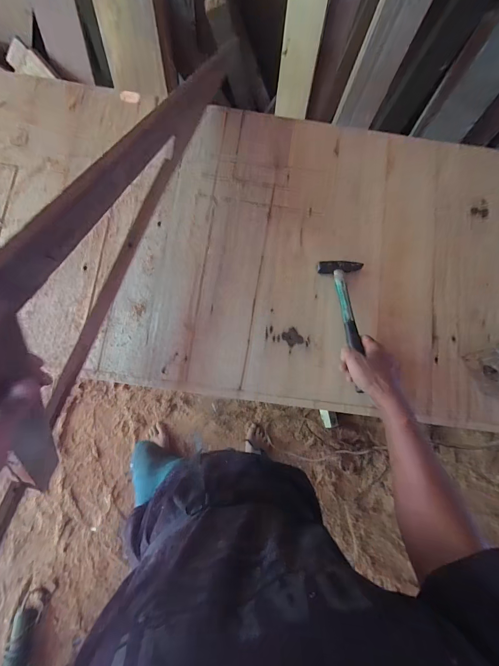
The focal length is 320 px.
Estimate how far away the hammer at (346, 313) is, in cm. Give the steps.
Edge pixels: (349, 261), (350, 347)
Real size parallel to the image plane ≈ 15.9 cm
Apparent size = √((350 - 349)² + (347 - 261)²) = 86 px
Depth = focal length × real size / apparent size = 320 × 15.9 / 86 = 59.2 cm
